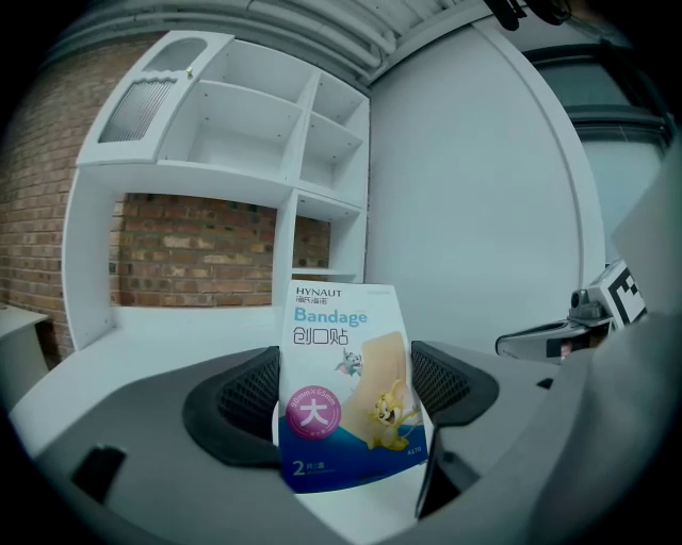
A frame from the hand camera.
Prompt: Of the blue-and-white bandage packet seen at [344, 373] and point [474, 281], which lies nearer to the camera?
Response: The blue-and-white bandage packet seen at [344, 373] is closer.

